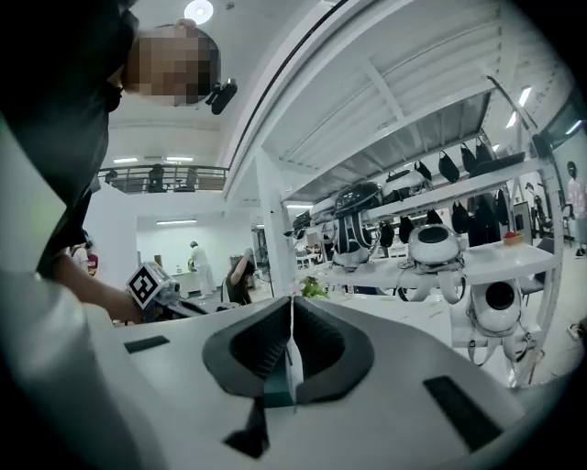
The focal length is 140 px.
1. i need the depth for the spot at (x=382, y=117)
1.456 meters
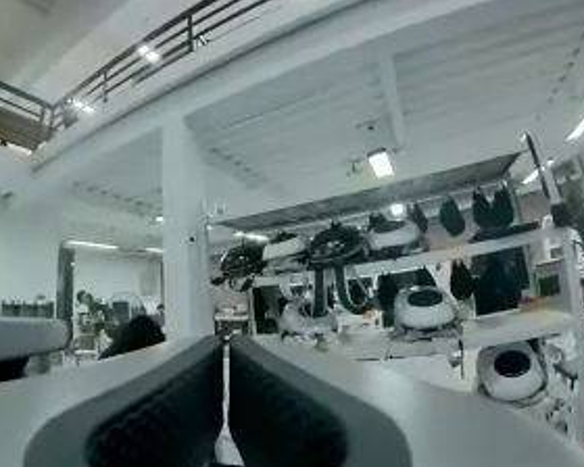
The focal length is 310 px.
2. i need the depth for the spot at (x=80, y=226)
4.618 meters
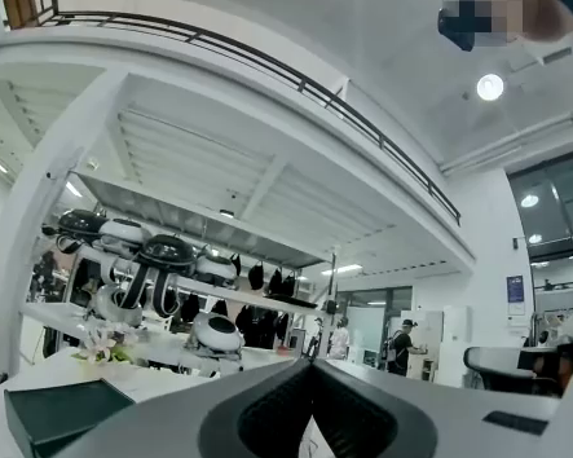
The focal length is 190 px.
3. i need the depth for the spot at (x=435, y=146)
3.460 meters
